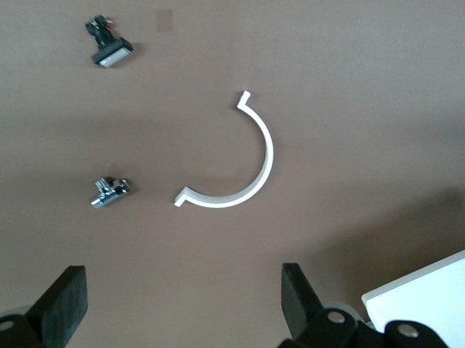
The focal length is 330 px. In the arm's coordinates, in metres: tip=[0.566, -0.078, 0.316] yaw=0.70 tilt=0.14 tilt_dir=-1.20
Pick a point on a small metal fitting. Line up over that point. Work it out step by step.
Small metal fitting: pixel (112, 189)
Going straight down, the gripper lands at: (209, 141)
Gap right in the image ≈ -0.145 m
Gap up in the image ≈ -0.068 m
Image right, in the arm's axes = (cos(yaw), sin(yaw)) = (cos(0.70), sin(0.70)) = (0.765, 0.644)
Image up, in the arm's axes = (-sin(yaw), cos(yaw)) = (-0.644, 0.765)
Move = gap right × image right + gap up × image up = -0.145 × (0.765, 0.644) + (-0.068) × (-0.644, 0.765) = (-0.067, -0.145) m
Target = tip + move = (0.566, -0.078) + (-0.067, -0.145) = (0.499, -0.223) m
Distance to move = √((-0.067)² + (-0.145)²) = 0.160 m
Lined up before moving (within 0.02 m)? 0.160 ≥ 0.02, so no
